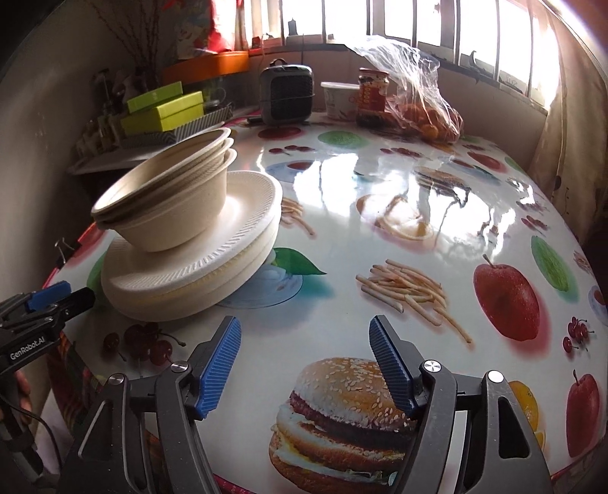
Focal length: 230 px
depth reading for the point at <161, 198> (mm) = 115
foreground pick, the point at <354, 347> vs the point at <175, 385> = point at <175, 385>
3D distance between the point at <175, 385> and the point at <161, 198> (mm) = 101
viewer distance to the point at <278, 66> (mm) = 346
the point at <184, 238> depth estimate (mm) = 149
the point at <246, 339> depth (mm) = 132
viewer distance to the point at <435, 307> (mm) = 142
